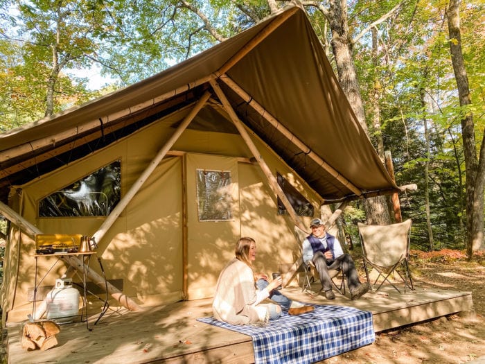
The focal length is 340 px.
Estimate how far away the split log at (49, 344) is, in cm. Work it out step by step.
Endpoints: (40, 348), (58, 341)
Real span ≈ 13.6 cm
Apparent span = √((58 - 40)² + (348 - 341)²) = 19 px
Depth = focal length · real span / apparent span = 340 · 13.6 / 19 = 243.4 cm
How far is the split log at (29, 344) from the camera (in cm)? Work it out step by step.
Endpoints: (21, 336), (36, 349)
Real span ≈ 13.3 cm
Apparent span = √((36 - 21)² + (349 - 336)²) = 20 px
Depth = focal length · real span / apparent span = 340 · 13.3 / 20 = 226.1 cm
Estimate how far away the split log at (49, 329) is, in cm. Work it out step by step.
Endpoints: (42, 327), (59, 327)
Real span ≈ 12.5 cm
Apparent span = 59 - 42 = 17 px
Depth = focal length · real span / apparent span = 340 · 12.5 / 17 = 250.0 cm
